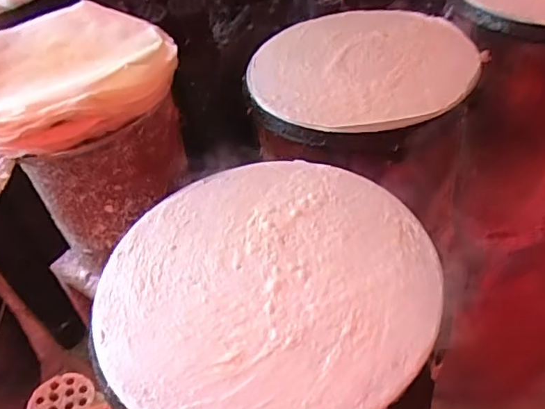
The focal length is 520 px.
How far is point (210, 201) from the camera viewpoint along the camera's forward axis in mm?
672

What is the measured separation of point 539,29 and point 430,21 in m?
0.189

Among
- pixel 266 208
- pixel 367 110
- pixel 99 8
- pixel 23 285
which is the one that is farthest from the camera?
pixel 23 285

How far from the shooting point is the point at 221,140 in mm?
1313

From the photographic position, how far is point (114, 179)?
890 millimetres

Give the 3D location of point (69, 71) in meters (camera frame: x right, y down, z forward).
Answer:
(-0.338, -0.222, 0.874)

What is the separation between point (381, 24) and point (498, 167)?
38.5 centimetres

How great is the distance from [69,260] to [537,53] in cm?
99.9

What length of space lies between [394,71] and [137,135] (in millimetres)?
439

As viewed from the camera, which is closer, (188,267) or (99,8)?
(188,267)

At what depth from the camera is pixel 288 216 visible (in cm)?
62.9

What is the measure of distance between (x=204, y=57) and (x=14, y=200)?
24.43 inches

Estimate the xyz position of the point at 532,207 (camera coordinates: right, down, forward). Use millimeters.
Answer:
(591, 8, 1166)

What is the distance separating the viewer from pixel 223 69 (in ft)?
5.040

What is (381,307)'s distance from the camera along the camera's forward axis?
0.522 metres

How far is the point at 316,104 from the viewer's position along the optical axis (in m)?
0.805

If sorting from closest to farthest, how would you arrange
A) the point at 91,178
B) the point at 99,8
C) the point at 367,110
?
the point at 367,110 → the point at 91,178 → the point at 99,8

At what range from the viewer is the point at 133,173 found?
89.7cm

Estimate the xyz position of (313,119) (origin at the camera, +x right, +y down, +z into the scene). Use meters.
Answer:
(0.062, -0.127, 0.780)

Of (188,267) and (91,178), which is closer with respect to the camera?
(188,267)

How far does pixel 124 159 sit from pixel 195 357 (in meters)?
0.461

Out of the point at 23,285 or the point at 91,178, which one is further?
the point at 23,285

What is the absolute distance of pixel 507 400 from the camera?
122.4 cm
